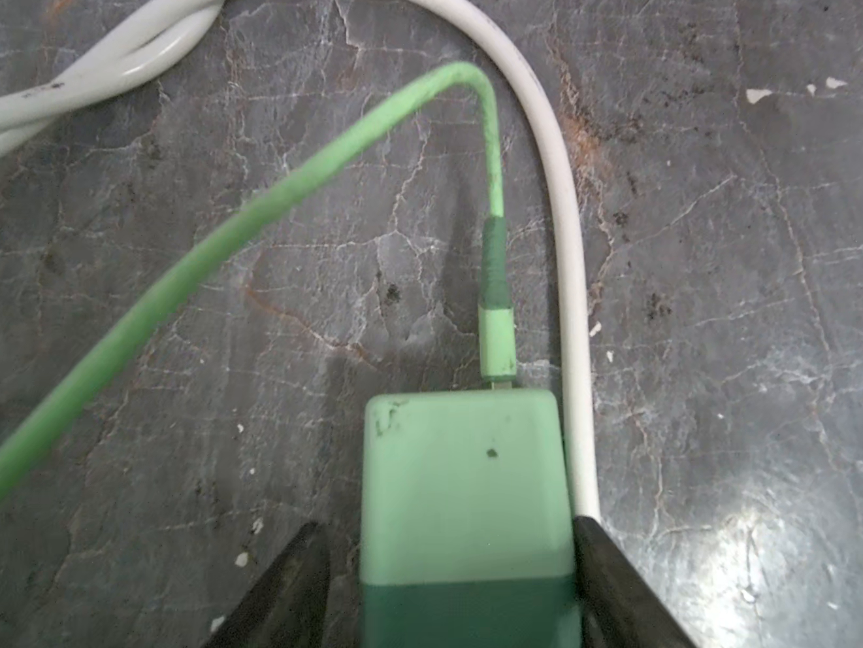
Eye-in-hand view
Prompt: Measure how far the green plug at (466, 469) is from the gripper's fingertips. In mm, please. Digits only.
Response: 21

